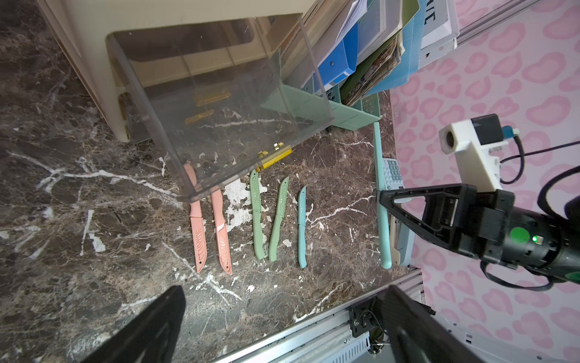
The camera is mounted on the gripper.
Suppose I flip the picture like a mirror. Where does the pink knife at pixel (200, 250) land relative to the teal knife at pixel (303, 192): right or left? Right
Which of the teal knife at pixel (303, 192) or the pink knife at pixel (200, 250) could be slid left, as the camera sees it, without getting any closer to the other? The pink knife
